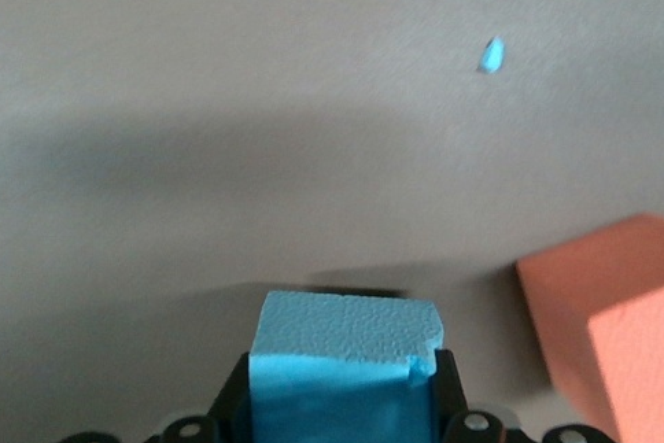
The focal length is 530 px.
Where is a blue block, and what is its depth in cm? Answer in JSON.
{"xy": [343, 391], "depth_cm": 13.5}
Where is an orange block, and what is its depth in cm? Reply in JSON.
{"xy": [659, 335], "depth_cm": 16.4}
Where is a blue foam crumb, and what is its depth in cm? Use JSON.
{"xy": [491, 56], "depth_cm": 20.1}
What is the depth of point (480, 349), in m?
0.219
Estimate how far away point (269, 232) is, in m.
0.203
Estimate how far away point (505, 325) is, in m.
0.218
